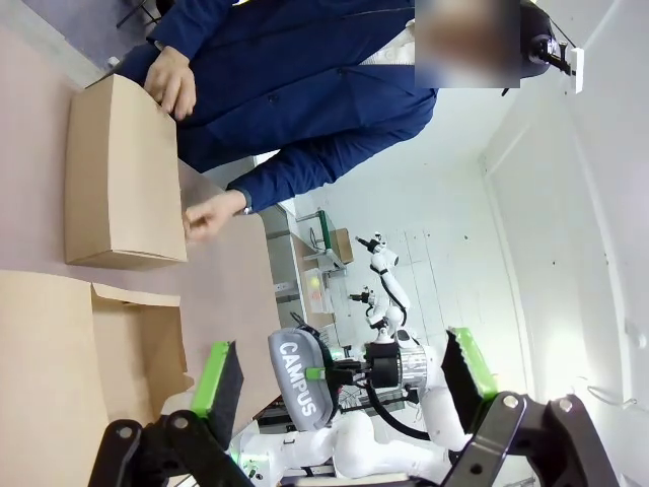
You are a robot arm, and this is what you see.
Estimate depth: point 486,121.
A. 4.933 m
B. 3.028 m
B
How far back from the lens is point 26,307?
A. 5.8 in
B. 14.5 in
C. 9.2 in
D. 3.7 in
C
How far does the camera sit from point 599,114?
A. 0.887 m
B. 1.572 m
B
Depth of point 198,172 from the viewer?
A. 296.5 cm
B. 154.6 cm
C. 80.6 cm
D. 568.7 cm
C
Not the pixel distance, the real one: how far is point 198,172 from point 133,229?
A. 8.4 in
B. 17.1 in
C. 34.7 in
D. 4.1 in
B
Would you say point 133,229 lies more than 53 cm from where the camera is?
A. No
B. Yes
A
